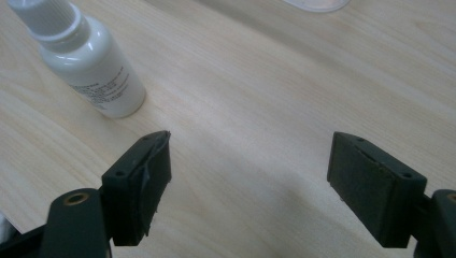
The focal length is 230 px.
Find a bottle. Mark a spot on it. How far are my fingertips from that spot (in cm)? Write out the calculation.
Where the fingertips would meet: at (246, 142), depth ~ 11.2 cm
Bottle: at (89, 59), depth ~ 9.6 cm
Forward = object depth - fingertip depth = 9.6 - 11.2 = -1.6 cm
Right of the fingertips ~ -6.6 cm
Down from the fingertips ~ -3.5 cm
Straight-line distance = sqrt(forward**2 + right**2 + down**2) = sqrt((-1.6)**2 + (-6.6)**2 + (-3.5)**2) = 7.6 cm
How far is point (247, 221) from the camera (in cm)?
12.0
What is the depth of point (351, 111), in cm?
14.1
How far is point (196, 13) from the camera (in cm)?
17.0
